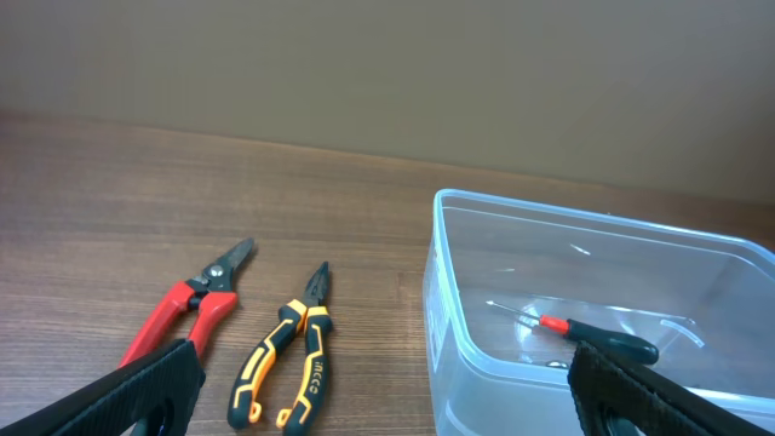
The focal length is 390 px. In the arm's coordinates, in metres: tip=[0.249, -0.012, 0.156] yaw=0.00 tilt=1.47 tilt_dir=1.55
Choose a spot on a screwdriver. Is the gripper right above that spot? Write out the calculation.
Screwdriver: pixel (631, 345)
Going straight down, the gripper lands: below the image
Error right in the image ≈ 0.241 m
Error up in the image ≈ 0.163 m
Image right, in the arm's axes = (cos(yaw), sin(yaw)) = (cos(0.00), sin(0.00)) = (1.000, 0.000)
Image up, in the arm's axes = (-sin(yaw), cos(yaw)) = (0.000, 1.000)
Move = error right × image right + error up × image up = 0.241 × (1.000, 0.000) + 0.163 × (0.000, 1.000) = (0.241, 0.163) m
New position = tip + move = (0.249, -0.012) + (0.241, 0.163) = (0.490, 0.151) m
Length of the move = √(0.241² + 0.163²) = 0.291 m
Lined up (within 0.02 m)? 0.291 ≥ 0.02, so no
